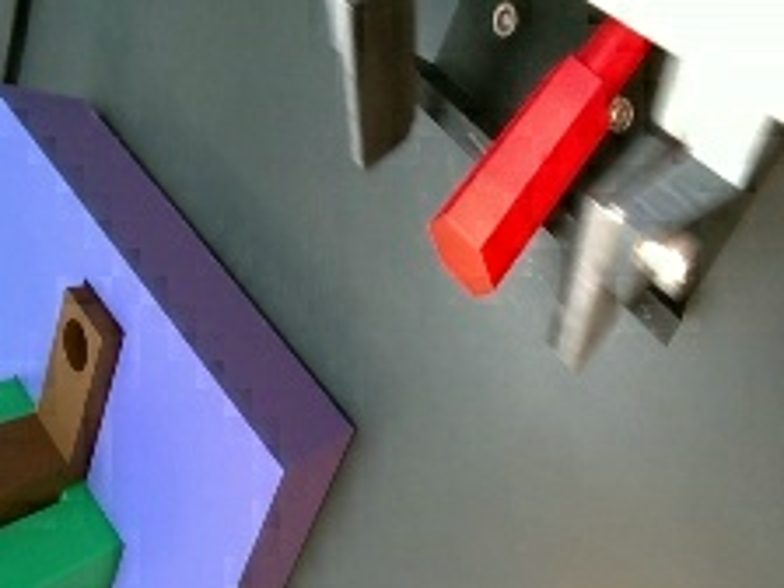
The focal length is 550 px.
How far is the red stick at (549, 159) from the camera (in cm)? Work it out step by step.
Real span ≈ 2.3 cm
Edge pixels: (506, 126), (576, 179)
Span in the image = √((576 - 506)² + (179 - 126)²) = 88 px
Depth = focal length · real span / span in the image = 550 · 2.3 / 88 = 14.4 cm
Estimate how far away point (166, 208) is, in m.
0.295
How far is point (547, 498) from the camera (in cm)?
22.8
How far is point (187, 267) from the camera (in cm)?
27.1
